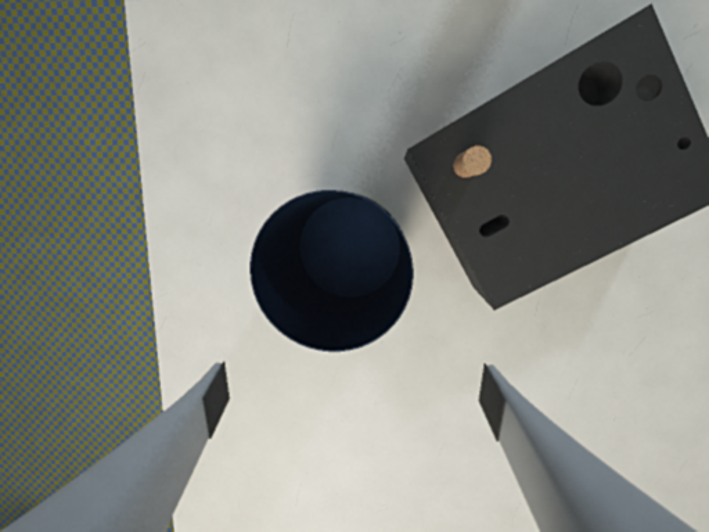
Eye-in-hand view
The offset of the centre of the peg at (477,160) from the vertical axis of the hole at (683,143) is 153 mm.
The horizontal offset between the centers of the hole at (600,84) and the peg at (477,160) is 106 mm.
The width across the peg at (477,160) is 18 mm.
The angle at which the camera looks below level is 78 deg.
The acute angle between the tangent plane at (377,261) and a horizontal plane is 0 deg.
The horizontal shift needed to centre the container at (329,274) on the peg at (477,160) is 123 mm.
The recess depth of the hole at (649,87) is 4 mm.
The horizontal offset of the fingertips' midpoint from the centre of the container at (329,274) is 31 mm.
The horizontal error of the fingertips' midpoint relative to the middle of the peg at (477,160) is 114 mm.
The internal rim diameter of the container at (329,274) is 110 mm.
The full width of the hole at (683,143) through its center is 9 mm.
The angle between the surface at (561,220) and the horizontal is 0 deg.
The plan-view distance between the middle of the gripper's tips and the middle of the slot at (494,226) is 103 mm.
